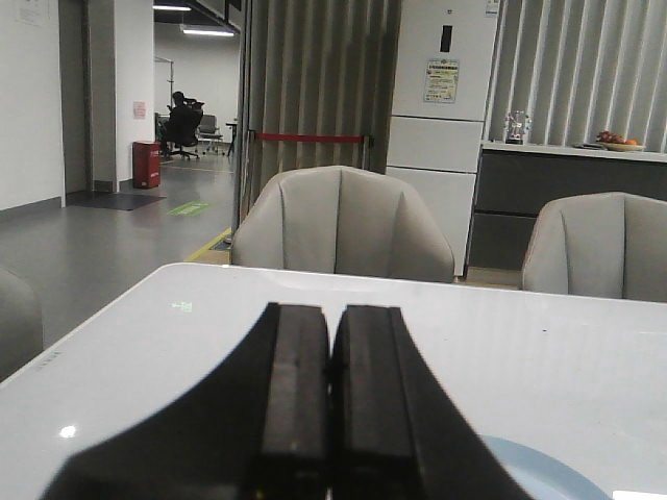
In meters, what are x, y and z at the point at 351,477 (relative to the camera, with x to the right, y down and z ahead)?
(0.002, 0.035, 0.071)

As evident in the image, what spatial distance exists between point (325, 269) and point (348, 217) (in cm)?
13.7

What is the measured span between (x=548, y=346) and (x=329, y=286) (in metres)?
0.35

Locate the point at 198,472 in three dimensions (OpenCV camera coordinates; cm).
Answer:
(-1.7, 3.0, 6.3)

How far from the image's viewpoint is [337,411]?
0.08 metres

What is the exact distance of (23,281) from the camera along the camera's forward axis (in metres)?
0.76

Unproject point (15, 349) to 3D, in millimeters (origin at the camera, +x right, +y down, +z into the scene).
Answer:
(-434, 167, 701)

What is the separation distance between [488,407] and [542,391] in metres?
0.09

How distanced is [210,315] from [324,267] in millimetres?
539

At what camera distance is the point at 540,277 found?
1024 millimetres

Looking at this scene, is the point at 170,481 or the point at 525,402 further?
the point at 525,402

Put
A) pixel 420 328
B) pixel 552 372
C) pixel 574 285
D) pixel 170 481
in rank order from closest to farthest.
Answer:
pixel 170 481, pixel 552 372, pixel 420 328, pixel 574 285

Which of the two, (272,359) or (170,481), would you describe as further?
(272,359)

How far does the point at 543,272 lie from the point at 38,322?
2.939 ft

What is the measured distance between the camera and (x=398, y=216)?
1199 mm

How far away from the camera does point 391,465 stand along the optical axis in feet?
0.23

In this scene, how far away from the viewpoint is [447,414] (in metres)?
0.08

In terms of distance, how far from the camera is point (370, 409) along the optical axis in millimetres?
79

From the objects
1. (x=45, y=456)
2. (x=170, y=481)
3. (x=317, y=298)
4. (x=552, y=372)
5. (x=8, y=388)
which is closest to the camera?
(x=170, y=481)

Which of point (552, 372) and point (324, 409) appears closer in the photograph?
point (324, 409)

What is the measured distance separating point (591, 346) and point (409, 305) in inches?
10.09

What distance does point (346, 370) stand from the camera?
0.294 ft

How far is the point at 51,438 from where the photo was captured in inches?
16.83
